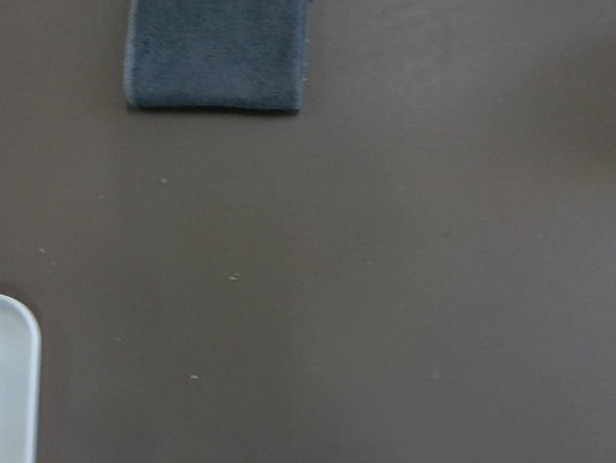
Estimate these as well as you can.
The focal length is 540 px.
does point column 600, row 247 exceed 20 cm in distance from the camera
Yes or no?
Yes
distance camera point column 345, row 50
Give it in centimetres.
About 38.0 cm
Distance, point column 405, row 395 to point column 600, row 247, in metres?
About 0.163 m
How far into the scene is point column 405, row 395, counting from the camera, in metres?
About 0.351 m
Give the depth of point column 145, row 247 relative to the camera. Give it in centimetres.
About 37.0 cm
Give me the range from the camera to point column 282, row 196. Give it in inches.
About 14.6 in
